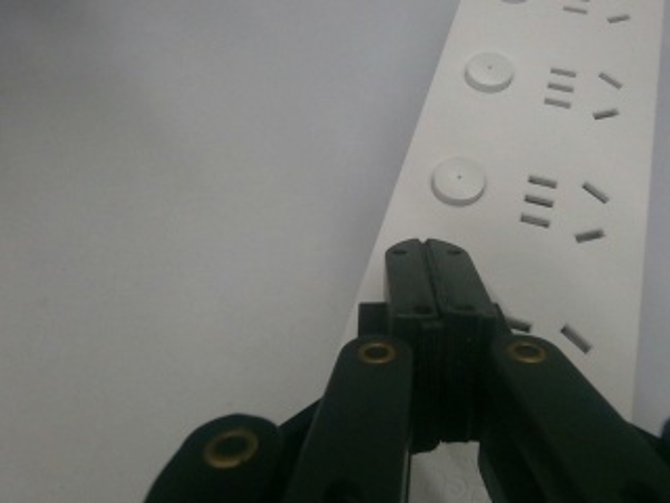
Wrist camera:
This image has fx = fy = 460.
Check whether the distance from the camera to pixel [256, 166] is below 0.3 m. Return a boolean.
true
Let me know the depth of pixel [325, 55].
~0.196 m
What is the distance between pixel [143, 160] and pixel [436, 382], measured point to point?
~0.151 m
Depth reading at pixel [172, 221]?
~0.167 m
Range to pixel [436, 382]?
~0.072 m
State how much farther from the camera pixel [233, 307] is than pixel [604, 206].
~0.033 m
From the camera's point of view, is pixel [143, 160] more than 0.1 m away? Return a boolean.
true
